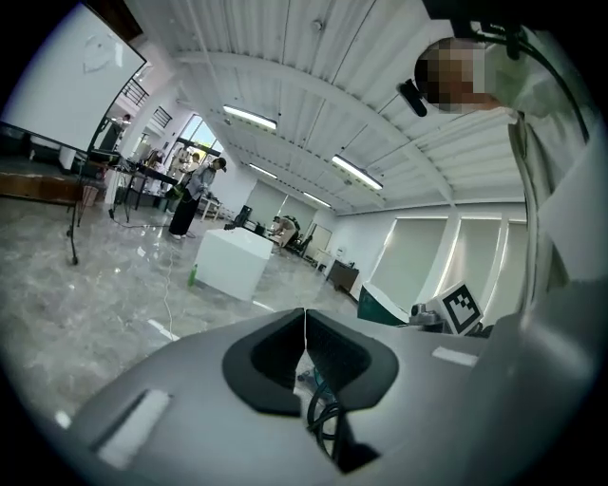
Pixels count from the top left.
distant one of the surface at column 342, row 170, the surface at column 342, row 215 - the surface at column 342, row 215
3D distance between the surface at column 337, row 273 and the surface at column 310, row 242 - 1.4 m
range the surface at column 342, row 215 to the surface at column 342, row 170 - 2.2 m
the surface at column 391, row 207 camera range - 3.3 m
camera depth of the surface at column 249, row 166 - 4.7 m
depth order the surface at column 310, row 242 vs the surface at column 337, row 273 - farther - the surface at column 310, row 242
